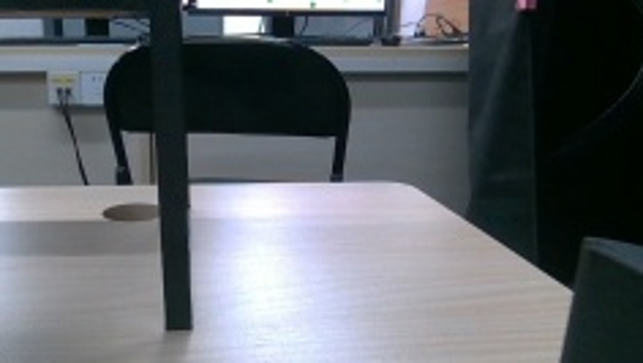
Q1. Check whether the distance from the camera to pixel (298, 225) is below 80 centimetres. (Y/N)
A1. Y

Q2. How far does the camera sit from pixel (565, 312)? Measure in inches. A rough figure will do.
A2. about 13 inches

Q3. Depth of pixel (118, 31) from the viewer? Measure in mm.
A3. about 1803 millimetres

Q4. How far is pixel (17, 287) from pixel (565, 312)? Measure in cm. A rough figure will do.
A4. about 29 centimetres

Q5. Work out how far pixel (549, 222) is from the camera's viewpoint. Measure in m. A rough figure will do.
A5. about 1.37 metres

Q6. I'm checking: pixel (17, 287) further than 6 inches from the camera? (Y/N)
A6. Y

